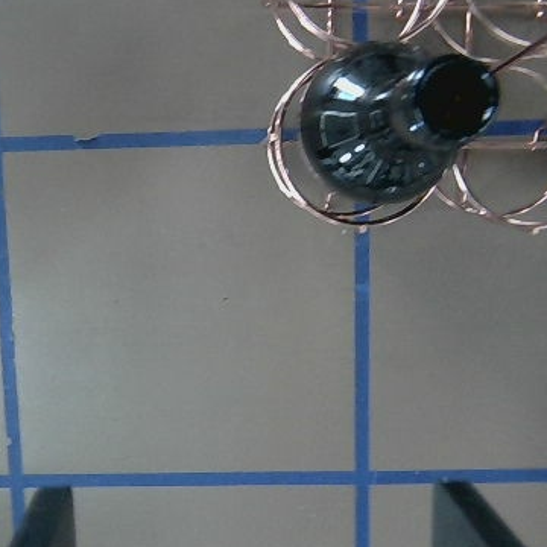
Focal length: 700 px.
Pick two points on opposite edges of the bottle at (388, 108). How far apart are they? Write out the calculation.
Actual span ≈ 6.6 cm
Endpoints: (333, 59), (450, 164)
Span in the image = √((450 - 333)² + (164 - 59)²) = 157 px
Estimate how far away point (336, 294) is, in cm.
47.4
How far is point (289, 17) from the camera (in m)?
0.452
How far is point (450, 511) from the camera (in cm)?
13.7
